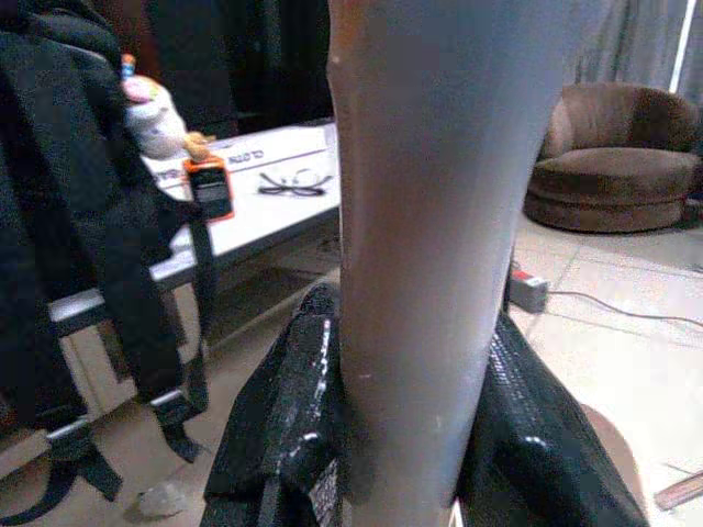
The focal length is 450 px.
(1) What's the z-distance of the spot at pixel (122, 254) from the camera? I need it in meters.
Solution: around 0.363 m
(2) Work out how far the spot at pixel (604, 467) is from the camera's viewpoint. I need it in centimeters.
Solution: around 5.5 cm
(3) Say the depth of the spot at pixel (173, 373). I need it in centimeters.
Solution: around 40.7 cm
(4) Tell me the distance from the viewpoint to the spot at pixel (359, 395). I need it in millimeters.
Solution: around 64 mm
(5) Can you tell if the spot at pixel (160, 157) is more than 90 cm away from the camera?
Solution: nope
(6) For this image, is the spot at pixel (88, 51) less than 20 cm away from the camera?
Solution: nope
